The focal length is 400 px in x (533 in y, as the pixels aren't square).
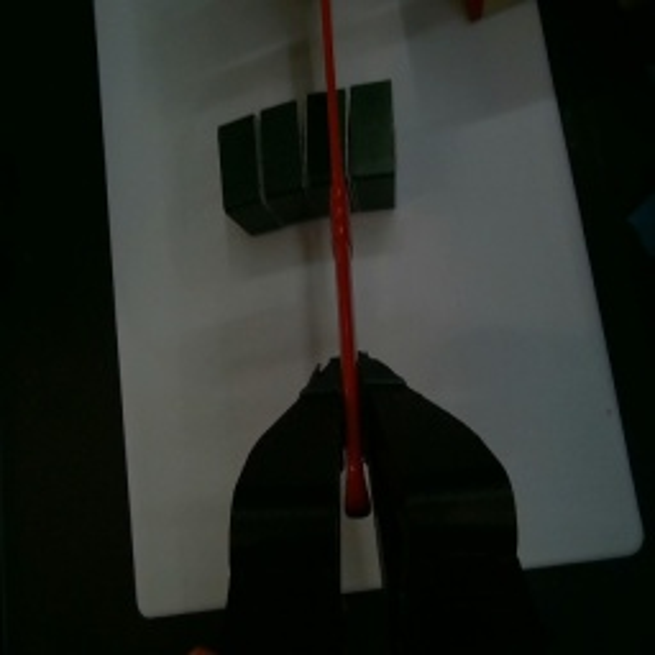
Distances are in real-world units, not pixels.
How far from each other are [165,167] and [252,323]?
0.312 ft

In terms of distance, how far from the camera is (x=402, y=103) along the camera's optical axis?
8.56 inches

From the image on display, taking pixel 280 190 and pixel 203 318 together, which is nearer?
pixel 280 190

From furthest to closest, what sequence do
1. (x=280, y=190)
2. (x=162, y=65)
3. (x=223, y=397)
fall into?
(x=162, y=65)
(x=223, y=397)
(x=280, y=190)

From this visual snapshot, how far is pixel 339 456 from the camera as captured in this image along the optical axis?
84 millimetres

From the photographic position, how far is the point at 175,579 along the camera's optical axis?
21.9cm

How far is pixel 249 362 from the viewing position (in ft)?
0.72

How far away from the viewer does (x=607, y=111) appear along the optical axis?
0.20 m

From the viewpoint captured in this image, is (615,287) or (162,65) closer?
(615,287)

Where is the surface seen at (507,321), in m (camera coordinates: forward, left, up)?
(0.197, -0.088, 0.003)

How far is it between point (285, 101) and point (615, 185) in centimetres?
17.6

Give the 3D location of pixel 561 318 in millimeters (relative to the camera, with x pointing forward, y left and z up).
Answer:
(192, -112, 4)

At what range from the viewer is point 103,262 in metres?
0.25

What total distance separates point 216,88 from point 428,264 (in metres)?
0.15

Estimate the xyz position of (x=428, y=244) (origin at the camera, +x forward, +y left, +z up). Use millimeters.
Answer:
(208, -51, 33)

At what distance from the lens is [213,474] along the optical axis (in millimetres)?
219

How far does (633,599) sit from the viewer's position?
0.18 metres

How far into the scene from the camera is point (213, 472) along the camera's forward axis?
219 mm

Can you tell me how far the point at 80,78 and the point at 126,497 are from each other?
210mm

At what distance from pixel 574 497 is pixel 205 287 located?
20.6cm

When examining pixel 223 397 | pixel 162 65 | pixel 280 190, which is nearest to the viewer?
pixel 280 190

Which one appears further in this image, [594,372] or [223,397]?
[223,397]
